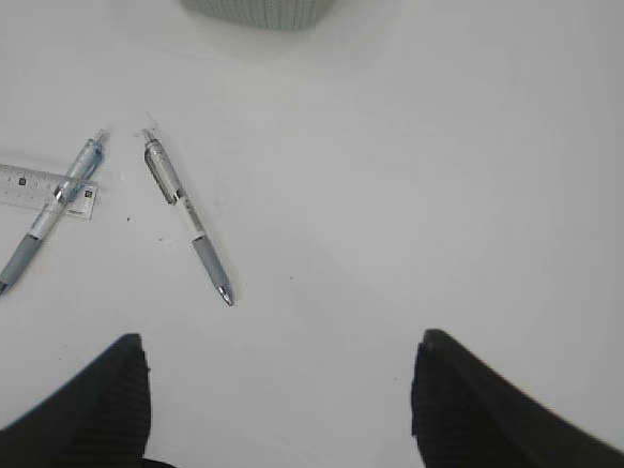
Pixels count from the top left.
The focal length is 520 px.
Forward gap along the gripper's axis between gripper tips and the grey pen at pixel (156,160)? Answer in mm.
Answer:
roughly 290 mm
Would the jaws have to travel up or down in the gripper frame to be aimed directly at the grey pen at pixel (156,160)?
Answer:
down
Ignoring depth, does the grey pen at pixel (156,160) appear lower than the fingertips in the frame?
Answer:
no
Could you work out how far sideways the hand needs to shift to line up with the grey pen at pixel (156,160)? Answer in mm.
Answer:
87 mm to the left
